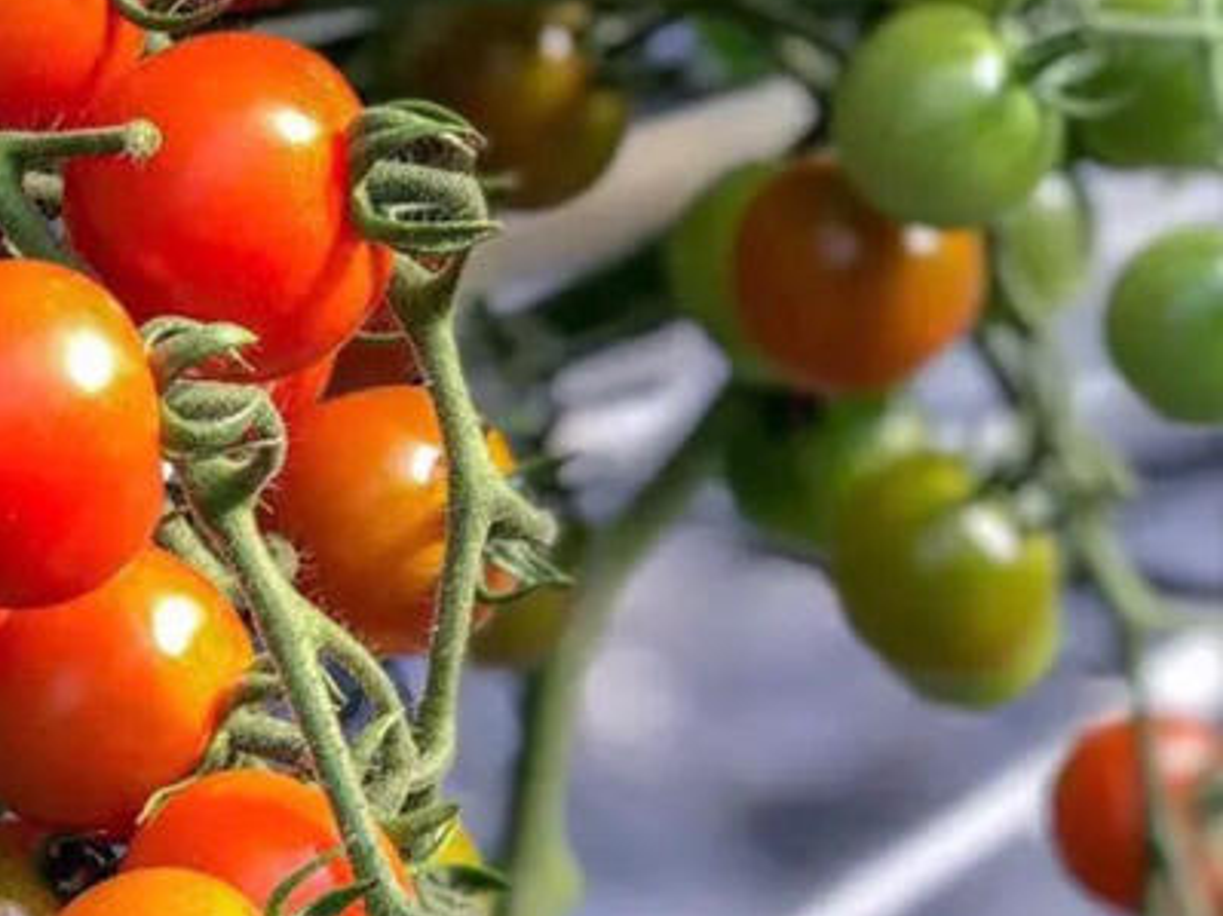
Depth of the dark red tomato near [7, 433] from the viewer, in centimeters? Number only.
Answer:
35.4
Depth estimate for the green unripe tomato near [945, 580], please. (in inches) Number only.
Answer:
22.7
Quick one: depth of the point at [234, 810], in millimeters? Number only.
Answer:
370
